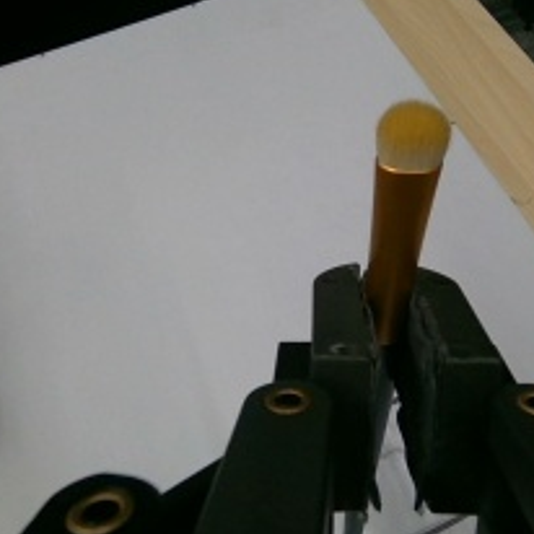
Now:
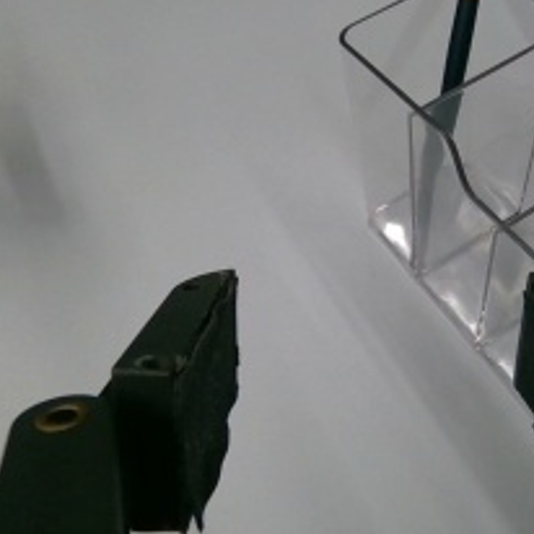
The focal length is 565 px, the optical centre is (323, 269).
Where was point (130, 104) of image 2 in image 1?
[88, 278]
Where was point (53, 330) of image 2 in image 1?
out of view
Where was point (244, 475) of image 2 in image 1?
out of view
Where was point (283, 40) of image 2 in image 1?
[253, 233]
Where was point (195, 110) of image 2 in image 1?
[150, 305]
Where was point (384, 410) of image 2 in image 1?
out of view
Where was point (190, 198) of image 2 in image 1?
[126, 421]
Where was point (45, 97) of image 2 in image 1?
[3, 244]
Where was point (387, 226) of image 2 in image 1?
out of view
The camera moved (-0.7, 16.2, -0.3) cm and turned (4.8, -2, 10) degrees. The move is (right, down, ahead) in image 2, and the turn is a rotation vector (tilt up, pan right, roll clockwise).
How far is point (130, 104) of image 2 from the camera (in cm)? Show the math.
Match in image 1: (88, 278)
Lens distortion: small
With the camera's turn undone = (88, 278) rotated by (-4.8, 2, -10) degrees = (118, 364)
Shift in y = 364 − 104 = 260 px
Pixels from centre = 364 − 269 = 95 px
Depth = (focal length × move down − pixels from centre × move ahead) / shift = (565 × 16.2 − 95 × (-0.3)) / 260 = (9153 − (-28.5)) / 260 = 9181.5 / 260 = 35.3 cm
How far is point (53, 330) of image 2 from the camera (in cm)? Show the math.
Match in image 1: out of view, so can't triangulate
Estimated depth ≈ 27.0 cm
